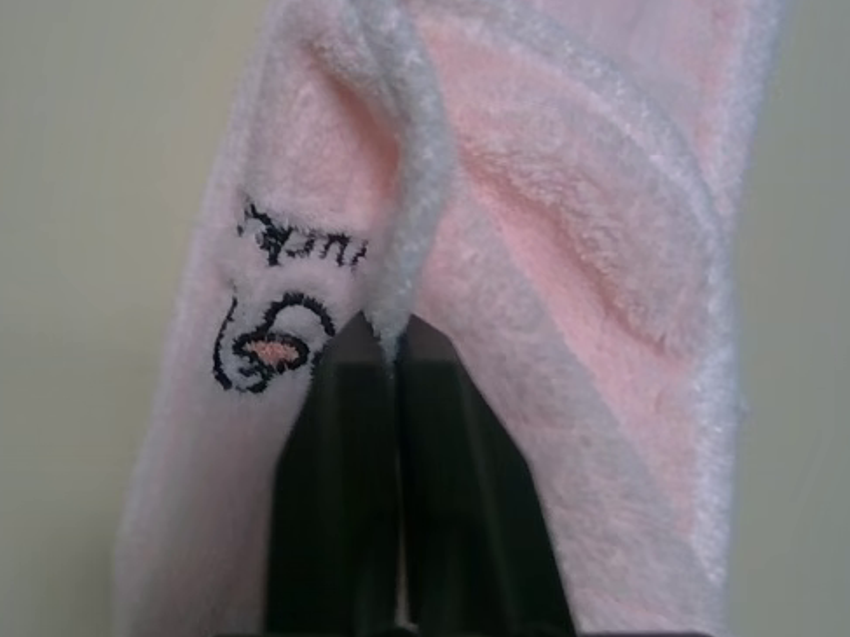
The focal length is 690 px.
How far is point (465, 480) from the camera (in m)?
0.088
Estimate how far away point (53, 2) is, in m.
0.158
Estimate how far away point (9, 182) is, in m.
0.158
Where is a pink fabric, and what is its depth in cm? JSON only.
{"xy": [496, 112], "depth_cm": 13.9}
